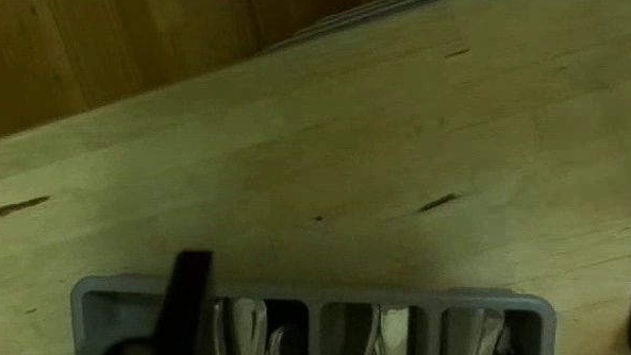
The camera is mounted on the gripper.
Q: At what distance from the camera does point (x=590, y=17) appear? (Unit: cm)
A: roughly 40.4 centimetres
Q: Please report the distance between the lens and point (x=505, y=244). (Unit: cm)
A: roughly 43.6 centimetres
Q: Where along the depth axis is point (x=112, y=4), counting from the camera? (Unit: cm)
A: roughly 133.5 centimetres
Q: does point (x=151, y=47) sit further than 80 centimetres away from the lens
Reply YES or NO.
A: YES
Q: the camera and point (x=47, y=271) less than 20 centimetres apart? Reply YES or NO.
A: NO
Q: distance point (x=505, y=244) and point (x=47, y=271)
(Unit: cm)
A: roughly 26.9 centimetres
